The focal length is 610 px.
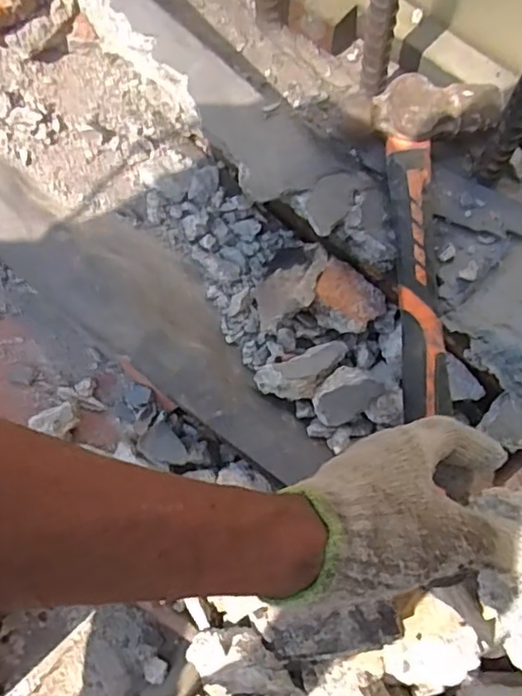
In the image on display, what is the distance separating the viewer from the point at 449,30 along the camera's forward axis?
0.500 m

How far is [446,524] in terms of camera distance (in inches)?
10.87

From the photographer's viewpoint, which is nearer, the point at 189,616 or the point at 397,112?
the point at 397,112

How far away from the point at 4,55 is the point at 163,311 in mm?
229

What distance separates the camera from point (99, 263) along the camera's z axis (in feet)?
1.606

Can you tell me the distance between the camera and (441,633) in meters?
0.531

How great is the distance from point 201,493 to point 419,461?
0.386 feet

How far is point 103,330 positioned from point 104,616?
0.420m

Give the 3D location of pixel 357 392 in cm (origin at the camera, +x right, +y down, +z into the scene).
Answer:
(7.9, 3.6, 49.7)

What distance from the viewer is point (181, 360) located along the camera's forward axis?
49.3 cm

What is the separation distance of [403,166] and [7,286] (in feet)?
1.110

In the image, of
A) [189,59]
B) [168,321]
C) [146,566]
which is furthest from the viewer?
[168,321]

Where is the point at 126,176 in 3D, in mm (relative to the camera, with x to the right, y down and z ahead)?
(-111, -141, 520)

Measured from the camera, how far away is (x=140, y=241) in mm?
517

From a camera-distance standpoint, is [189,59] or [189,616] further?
[189,616]

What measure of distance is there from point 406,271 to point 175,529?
29.5 cm

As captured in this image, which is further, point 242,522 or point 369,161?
point 369,161

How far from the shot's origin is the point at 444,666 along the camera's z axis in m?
0.548

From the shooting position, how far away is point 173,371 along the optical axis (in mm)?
491

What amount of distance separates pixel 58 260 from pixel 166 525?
311 millimetres

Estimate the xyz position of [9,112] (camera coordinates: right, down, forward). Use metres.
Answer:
(-0.192, -0.180, 0.488)

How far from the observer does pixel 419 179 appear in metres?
0.452

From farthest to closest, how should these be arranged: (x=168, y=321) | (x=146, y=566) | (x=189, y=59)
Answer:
1. (x=168, y=321)
2. (x=189, y=59)
3. (x=146, y=566)
